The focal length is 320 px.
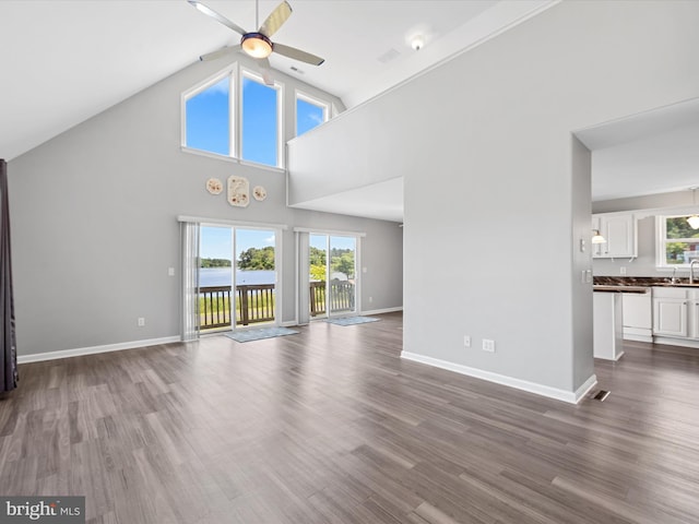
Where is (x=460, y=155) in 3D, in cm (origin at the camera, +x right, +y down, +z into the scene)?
(130, -125, 380)

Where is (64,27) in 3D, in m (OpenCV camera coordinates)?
(-2.21, -1.82, 2.52)

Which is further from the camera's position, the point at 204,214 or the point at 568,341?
the point at 204,214

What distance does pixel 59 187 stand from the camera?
4582 mm

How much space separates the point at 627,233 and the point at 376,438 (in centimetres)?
628

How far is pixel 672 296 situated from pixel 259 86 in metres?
8.25

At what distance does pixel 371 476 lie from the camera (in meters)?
1.94

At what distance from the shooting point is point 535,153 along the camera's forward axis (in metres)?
3.19

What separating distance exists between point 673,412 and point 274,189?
655cm

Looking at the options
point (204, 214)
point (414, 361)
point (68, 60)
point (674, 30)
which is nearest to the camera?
point (674, 30)

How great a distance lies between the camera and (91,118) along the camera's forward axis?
4.80m

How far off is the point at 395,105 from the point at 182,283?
4454 mm

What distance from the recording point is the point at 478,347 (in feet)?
12.0

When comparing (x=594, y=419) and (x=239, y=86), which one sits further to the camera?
(x=239, y=86)

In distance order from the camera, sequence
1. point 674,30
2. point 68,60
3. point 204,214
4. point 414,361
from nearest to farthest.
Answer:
point 674,30 < point 68,60 < point 414,361 < point 204,214

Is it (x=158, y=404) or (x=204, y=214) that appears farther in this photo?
(x=204, y=214)

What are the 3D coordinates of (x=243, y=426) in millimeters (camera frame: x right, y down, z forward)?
(-850, 1312, 2584)

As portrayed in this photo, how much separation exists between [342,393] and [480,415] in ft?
4.17

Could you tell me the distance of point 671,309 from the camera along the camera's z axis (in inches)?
194

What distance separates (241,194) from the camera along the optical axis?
6.30 m

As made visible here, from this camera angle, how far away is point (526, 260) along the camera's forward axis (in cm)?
327

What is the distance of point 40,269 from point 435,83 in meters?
5.81

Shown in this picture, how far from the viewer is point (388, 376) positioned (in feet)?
12.2
